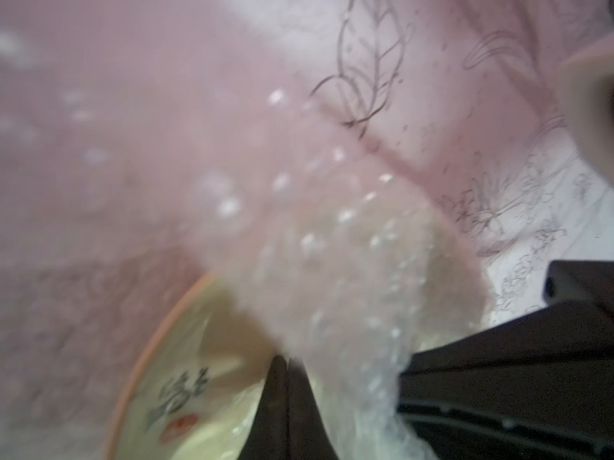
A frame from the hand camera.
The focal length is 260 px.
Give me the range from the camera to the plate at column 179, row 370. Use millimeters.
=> 75 mm
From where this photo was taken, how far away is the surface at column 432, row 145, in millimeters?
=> 115 mm
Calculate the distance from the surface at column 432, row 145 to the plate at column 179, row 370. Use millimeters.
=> 125 mm
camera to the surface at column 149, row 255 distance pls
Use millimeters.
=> 70 mm
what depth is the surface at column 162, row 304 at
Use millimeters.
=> 75 mm
